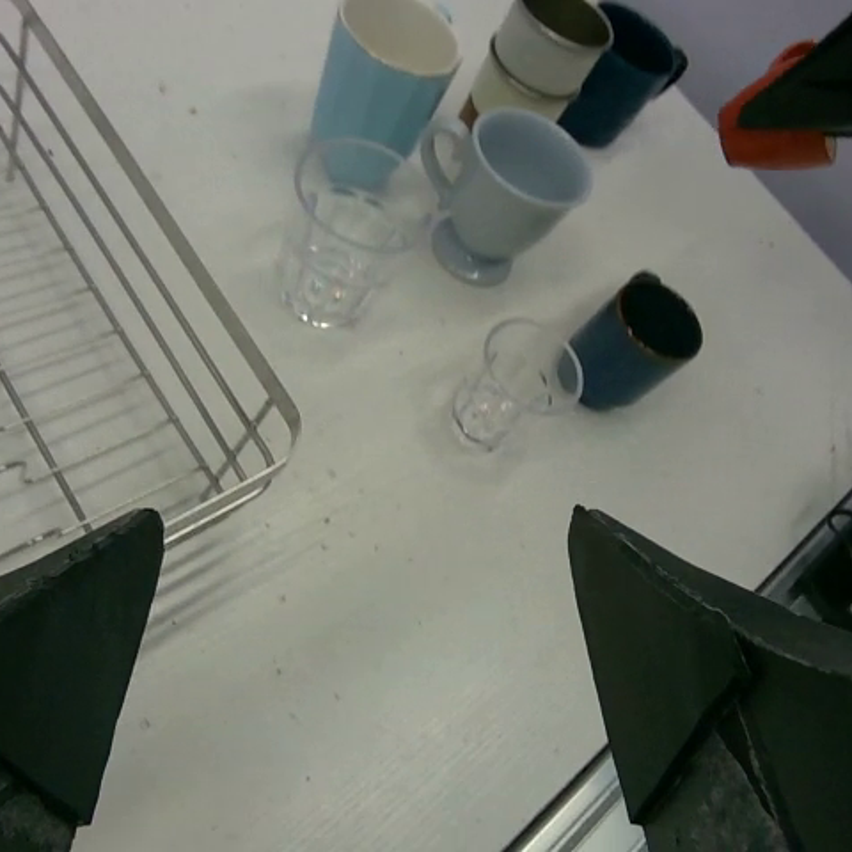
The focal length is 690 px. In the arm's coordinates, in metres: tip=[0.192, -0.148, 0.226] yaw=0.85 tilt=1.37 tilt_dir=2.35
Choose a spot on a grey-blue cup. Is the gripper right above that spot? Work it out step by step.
Grey-blue cup: at (524, 173)
Going straight down, the gripper lands at: (225, 697)
Gap right in the picture ≈ 0.155 m
Gap up in the picture ≈ 0.341 m
Picture right, in the arm's axes = (cos(yaw), sin(yaw)) = (cos(0.85), sin(0.85)) = (0.660, 0.751)
Picture up, in the arm's axes = (-sin(yaw), cos(yaw)) = (-0.751, 0.660)
Move = gap right * picture right + gap up * picture up = 0.155 * (0.660, 0.751) + 0.341 * (-0.751, 0.660) = (-0.154, 0.341) m
New position = tip + move = (0.192, -0.148) + (-0.154, 0.341) = (0.038, 0.193) m
Distance to move = sqrt((-0.154)^2 + 0.341^2) = 0.374 m
Lined up (within 0.02 m)? 0.374 >= 0.02, so no
